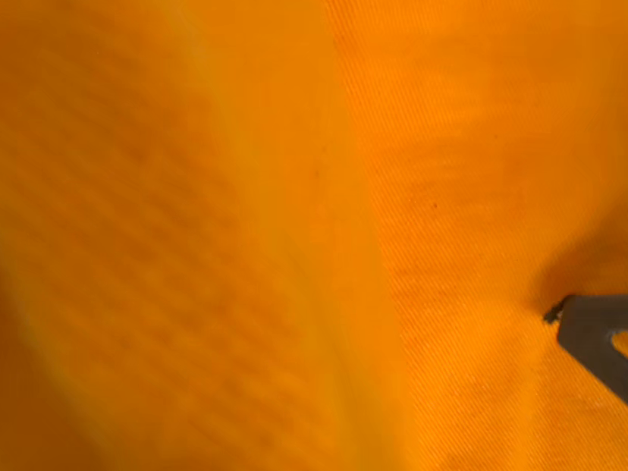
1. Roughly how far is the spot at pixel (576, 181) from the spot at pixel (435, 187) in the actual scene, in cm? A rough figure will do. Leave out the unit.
6
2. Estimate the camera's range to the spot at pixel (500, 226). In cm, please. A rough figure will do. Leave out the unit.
17
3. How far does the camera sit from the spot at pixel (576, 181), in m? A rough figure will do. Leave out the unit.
0.18
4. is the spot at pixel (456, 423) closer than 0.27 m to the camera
Yes.
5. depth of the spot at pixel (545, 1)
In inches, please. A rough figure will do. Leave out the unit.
7
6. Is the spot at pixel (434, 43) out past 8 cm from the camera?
Yes.
